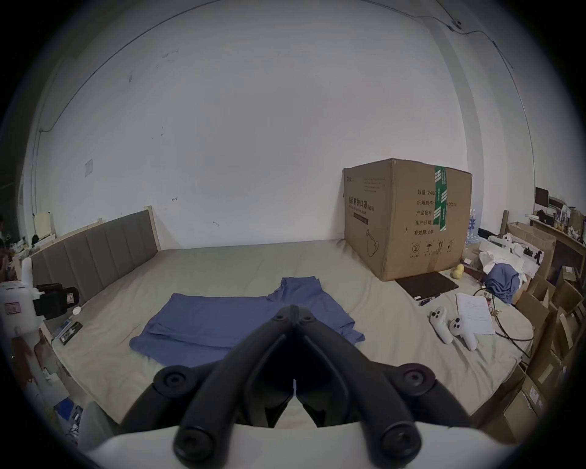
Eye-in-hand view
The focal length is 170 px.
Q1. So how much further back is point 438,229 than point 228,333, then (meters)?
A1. The range offset of point 438,229 beyond point 228,333 is 0.154 m.

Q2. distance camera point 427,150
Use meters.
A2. The camera's distance to point 427,150 comes out to 1.011 m.

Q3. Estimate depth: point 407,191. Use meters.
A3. The depth of point 407,191 is 0.544 m.

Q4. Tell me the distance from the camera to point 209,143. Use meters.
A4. The distance between the lens and point 209,143 is 1.014 m.

